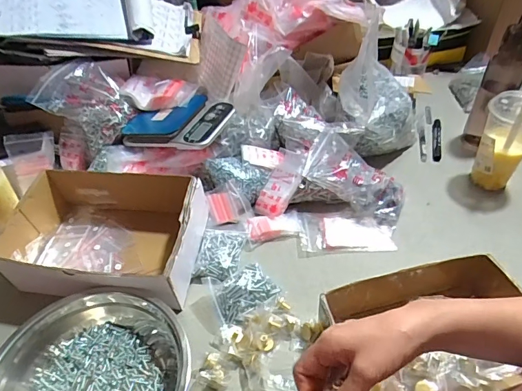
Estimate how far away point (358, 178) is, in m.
0.690
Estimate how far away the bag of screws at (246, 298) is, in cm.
61.2
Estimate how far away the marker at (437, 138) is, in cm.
87.2
